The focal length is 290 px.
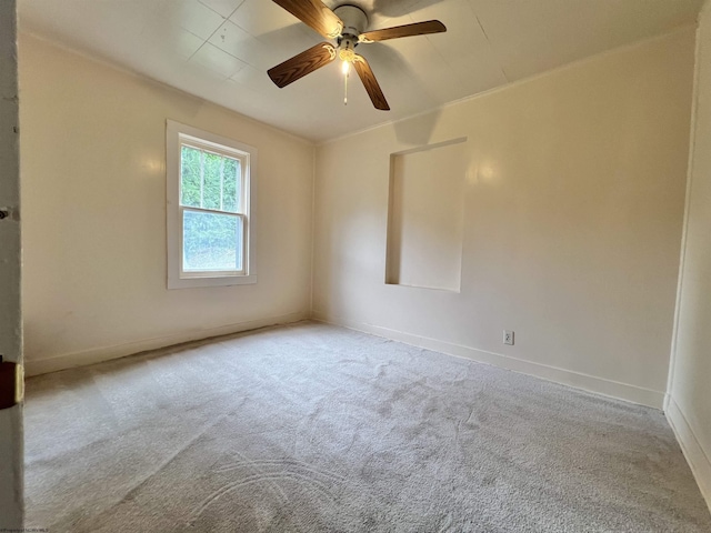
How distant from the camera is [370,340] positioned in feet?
11.3

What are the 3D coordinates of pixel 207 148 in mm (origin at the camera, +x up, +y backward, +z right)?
(1337, -3242, -1676)

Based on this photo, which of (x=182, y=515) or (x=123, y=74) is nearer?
(x=182, y=515)

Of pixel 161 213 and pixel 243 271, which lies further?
pixel 243 271

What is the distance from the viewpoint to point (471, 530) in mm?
1102

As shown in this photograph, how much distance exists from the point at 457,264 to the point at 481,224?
50 cm

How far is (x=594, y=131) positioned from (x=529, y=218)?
77cm

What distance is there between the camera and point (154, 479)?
1.29 m

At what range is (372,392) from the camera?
2.15 meters

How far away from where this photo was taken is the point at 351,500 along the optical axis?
1.21 metres

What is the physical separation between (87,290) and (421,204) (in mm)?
3367

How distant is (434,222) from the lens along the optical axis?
10.8 feet

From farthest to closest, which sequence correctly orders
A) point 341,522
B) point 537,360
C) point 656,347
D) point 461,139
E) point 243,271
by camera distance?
point 243,271
point 461,139
point 537,360
point 656,347
point 341,522

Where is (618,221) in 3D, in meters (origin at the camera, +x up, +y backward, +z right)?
(0.34, -2.17, 1.98)

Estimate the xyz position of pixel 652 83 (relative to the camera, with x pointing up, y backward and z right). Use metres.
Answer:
(1.29, -2.03, 2.10)

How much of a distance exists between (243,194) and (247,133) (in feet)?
2.42

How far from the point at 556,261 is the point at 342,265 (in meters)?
2.48

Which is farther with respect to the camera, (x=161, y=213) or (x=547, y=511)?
(x=161, y=213)

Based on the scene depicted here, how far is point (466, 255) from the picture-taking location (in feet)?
9.61

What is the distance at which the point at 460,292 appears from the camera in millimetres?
2965

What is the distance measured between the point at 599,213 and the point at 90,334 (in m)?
4.36

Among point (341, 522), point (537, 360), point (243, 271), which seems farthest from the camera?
point (243, 271)

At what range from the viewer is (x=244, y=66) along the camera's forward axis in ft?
8.12
